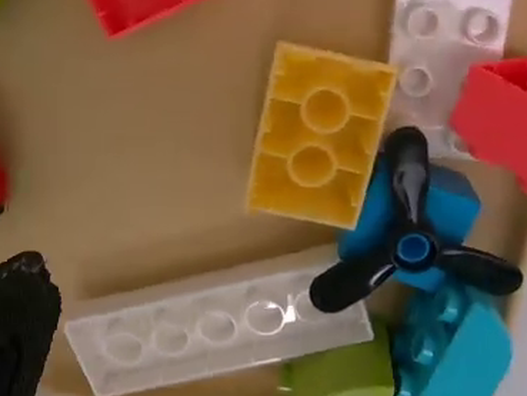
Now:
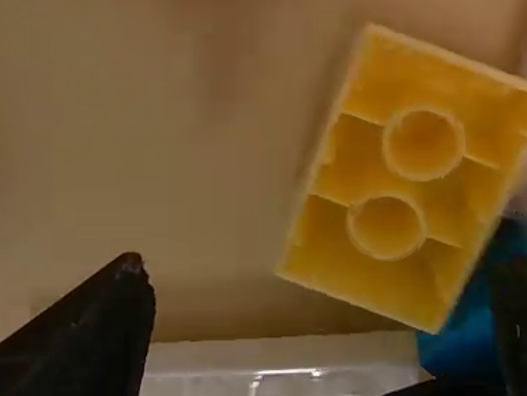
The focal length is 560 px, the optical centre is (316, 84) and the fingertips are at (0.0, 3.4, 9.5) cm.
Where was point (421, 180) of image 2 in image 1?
[327, 133]
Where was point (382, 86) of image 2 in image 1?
[294, 79]
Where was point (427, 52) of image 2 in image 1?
[317, 53]
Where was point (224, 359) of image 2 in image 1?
[223, 282]
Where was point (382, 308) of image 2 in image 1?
[319, 218]
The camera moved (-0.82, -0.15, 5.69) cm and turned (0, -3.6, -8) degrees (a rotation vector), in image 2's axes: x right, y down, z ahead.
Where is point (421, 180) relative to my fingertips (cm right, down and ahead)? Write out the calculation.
In image 1: (327, 133)
Lens distortion: small
With the camera's turn undone = (327, 133) rotated by (0, 3.6, 8) degrees = (355, 137)
Disparity in x = 355 - 421 = -66 px
Pixels from centre = 355 - 316 = 39 px
Depth = (focal length * move right - pixels from centre * move ahead) / disparity = (560 * (-0.82) - 39 * 5.69) / (-66) = (-459.2 - 221.91) / (-66) = -681.11 / (-66) = 10.3 cm
Right of the camera = (x - centre x) * depth / focal length = (421 - 316) * 10.3 / 560 = 1.9 cm
Down from the camera = (y - centre y) * depth / focal length = (180 - 84) * 10.3 / 560 = 1.8 cm
From the fingertips = (right, down, depth) - fingertips = (1.9, 1.8, 10.3) - (0.0, 3.4, 9.5) = (1.9, -1.6, 0.8) cm
Would the fingertips close on that exact spot? maybe
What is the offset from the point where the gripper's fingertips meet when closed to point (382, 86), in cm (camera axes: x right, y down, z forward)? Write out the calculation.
In image 1: (294, 79)
Lens distortion: small
With the camera's turn undone = (294, 79) rotated by (0, 3.6, 8) degrees = (330, 78)
Disparity in x = 330 - 382 = -52 px
Pixels from centre = 330 - 316 = 14 px
Depth = (focal length * move right - pixels from centre * move ahead) / disparity = (560 * (-0.82) - 14 * 5.69) / (-52) = (-459.2 - 79.66) / (-52) = -538.86 / (-52) = 10.4 cm
Right of the camera = (x - centre x) * depth / focal length = (382 - 316) * 10.4 / 560 = 1.2 cm
Down from the camera = (y - centre y) * depth / focal length = (86 - 84) * 10.4 / 560 = 0.0 cm
From the fingertips = (right, down, depth) - fingertips = (1.2, 0.0, 10.4) - (0.0, 3.4, 9.5) = (1.2, -3.4, 0.9) cm
Would the fingertips close on that exact spot? no
